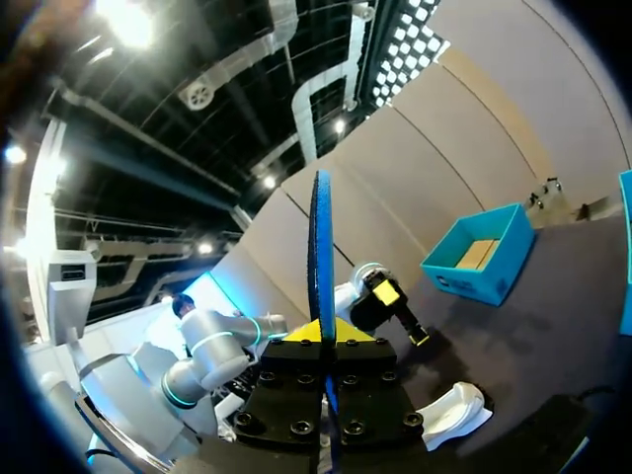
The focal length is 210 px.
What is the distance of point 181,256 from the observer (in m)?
5.26

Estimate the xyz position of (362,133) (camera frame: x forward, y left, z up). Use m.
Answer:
(1.834, -0.323, 1.076)

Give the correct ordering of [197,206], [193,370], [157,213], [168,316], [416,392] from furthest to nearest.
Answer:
[197,206]
[157,213]
[168,316]
[416,392]
[193,370]

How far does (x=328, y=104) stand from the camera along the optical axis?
4.84 metres

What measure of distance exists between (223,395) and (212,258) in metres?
5.26

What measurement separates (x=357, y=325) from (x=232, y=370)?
0.980ft

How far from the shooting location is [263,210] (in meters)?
1.86

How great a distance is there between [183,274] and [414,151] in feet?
21.82

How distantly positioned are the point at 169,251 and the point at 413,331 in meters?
6.73

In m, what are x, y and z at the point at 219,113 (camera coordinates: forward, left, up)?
(3.265, 2.303, 2.709)

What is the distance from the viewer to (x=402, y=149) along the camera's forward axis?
1787mm

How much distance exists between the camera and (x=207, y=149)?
3844 mm

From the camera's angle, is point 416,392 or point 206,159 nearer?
point 416,392

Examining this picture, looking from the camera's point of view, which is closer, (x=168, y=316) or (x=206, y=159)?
(x=168, y=316)

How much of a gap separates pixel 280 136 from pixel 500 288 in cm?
605.1

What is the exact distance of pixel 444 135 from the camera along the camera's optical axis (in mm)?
1619

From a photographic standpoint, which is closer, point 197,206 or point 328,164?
point 328,164

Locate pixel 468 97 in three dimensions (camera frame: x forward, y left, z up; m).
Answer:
(1.356, -1.399, 1.473)

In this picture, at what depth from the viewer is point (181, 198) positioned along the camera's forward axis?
4.11 m

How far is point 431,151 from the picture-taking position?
1725 millimetres

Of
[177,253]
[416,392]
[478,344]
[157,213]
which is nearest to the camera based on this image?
[478,344]

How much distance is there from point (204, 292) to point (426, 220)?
2.30 meters

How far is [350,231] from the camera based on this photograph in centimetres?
181.7
